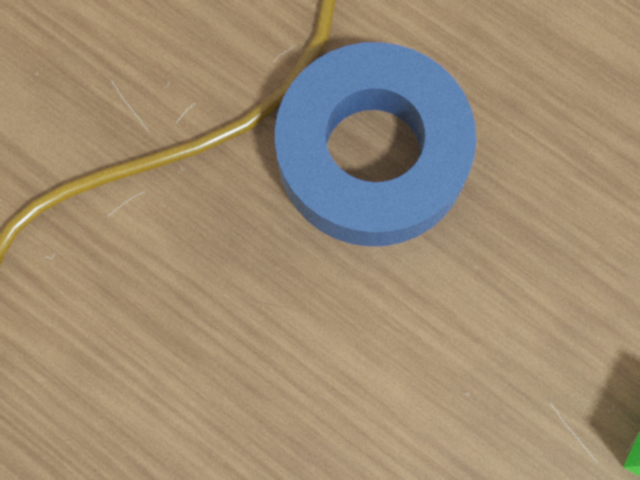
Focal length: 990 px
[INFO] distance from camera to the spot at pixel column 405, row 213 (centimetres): 31.2
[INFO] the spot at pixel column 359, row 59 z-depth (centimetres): 32.5
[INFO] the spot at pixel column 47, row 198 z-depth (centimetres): 32.9
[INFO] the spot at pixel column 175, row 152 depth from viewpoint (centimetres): 33.2
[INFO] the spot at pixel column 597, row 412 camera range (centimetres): 31.5
